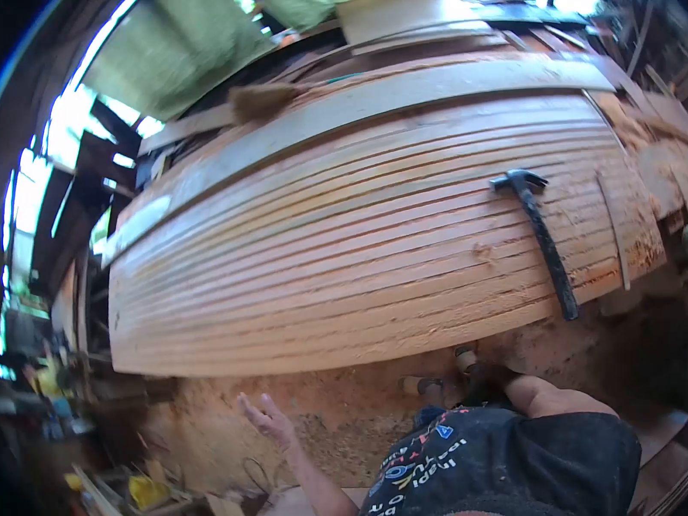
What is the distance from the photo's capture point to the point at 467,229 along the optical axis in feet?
1.585

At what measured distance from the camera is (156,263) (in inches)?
28.66

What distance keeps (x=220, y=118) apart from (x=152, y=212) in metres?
0.501

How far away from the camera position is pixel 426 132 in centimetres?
55.8

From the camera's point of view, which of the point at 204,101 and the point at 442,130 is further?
the point at 204,101

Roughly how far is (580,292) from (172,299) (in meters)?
1.035

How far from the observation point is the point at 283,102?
0.696 metres

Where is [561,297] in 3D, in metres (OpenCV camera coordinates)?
(0.403, 0.071, 0.366)

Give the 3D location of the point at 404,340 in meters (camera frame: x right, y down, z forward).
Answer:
(0.113, 0.155, 0.472)

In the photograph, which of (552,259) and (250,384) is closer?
(552,259)

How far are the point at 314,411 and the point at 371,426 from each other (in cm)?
33.1

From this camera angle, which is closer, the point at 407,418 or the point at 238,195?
the point at 238,195

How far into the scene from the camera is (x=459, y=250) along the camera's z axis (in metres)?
0.476

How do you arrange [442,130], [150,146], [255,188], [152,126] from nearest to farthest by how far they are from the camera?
1. [442,130]
2. [255,188]
3. [150,146]
4. [152,126]

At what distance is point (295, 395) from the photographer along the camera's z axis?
54.47 inches

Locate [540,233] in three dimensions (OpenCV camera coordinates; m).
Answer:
(0.385, -0.052, 0.414)

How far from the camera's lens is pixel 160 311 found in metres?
0.651

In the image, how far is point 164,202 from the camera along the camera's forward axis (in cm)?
81.9

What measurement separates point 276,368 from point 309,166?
1.600 ft

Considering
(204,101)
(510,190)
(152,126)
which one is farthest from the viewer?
(152,126)

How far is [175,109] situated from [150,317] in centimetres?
120.1

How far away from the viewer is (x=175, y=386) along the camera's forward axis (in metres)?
1.493

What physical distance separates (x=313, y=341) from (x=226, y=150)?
2.193ft
